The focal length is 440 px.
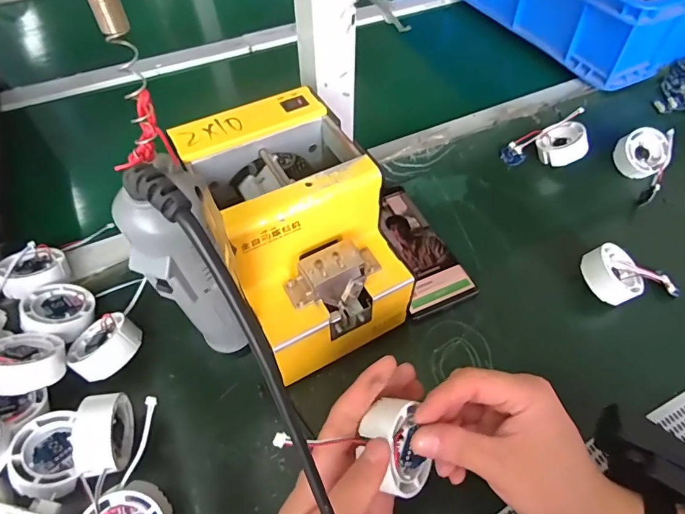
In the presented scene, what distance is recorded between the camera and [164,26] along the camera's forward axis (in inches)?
39.78

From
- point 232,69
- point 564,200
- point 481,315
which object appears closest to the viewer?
point 481,315

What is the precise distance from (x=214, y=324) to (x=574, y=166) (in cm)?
45.9

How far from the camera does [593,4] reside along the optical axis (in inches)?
22.17

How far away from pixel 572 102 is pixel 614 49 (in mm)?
88

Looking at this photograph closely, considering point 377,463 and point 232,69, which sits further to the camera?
point 232,69

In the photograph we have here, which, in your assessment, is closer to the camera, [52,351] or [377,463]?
[377,463]

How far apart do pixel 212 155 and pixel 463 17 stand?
68.1 cm

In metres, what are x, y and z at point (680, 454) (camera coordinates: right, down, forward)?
(0.216, 0.126, 0.274)

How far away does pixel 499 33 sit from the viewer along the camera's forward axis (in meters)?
0.753

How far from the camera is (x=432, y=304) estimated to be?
0.409 m

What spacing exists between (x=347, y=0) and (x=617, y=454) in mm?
388

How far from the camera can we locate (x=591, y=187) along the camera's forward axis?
20.36 inches

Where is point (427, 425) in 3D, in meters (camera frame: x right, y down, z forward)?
(0.051, 0.100, 0.260)

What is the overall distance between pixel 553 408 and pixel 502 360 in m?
0.125

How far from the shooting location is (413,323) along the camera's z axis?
0.411 meters

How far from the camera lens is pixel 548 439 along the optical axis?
0.253 meters

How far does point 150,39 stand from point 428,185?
32.46 inches

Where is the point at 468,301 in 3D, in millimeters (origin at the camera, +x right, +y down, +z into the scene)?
(121, 43, 419)

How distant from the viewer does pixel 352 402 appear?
0.265 meters

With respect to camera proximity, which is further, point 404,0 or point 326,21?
point 404,0

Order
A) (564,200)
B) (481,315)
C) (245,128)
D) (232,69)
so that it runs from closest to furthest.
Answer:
(245,128), (481,315), (564,200), (232,69)

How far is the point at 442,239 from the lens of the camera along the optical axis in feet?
1.508
